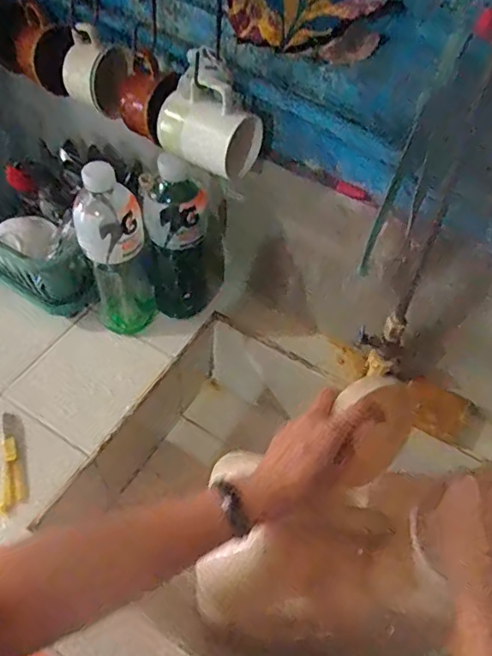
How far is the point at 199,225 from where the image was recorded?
28.80 inches

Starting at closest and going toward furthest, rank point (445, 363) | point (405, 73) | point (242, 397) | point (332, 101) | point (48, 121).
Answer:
point (405, 73) < point (332, 101) < point (445, 363) < point (48, 121) < point (242, 397)

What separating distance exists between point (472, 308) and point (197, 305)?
435 mm

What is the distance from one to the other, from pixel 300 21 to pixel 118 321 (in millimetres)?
522

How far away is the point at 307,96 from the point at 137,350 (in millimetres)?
459

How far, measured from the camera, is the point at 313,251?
0.772 m

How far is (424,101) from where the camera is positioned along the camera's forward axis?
51.3 cm

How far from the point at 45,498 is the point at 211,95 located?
56.9 centimetres

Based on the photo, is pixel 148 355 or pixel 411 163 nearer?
pixel 411 163

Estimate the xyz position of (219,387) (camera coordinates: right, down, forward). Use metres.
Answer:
(-0.053, 0.121, 1.065)

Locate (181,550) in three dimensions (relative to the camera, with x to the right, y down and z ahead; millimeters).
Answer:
(-50, 172, 404)

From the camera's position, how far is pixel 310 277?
2.689 ft

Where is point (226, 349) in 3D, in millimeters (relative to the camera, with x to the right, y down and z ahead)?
(-39, 44, 1054)

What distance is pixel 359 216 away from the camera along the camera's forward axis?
665mm

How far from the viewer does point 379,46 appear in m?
0.527

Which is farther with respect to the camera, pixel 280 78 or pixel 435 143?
pixel 280 78

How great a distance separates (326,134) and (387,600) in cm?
53.2

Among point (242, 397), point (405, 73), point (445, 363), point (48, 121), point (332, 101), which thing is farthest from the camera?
point (242, 397)

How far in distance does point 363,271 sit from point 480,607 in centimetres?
42.1

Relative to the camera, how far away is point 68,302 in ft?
2.817

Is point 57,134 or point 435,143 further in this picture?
point 57,134

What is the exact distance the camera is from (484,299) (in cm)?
66.3

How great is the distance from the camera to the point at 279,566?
0.538m
